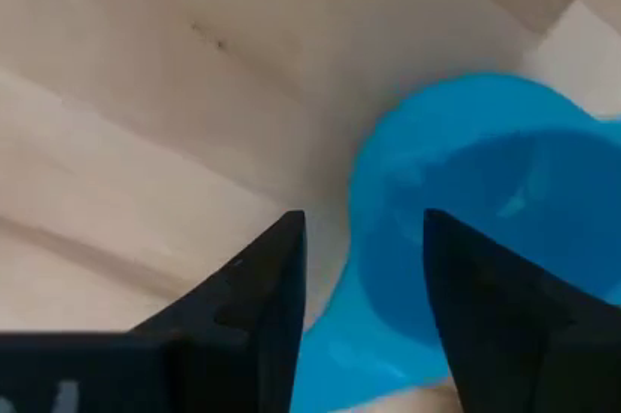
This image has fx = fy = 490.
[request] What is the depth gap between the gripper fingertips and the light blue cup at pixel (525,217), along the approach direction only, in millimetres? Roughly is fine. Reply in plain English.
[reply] 29 mm along the approach axis.
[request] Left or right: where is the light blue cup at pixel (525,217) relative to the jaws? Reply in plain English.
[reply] Confirmed: right.
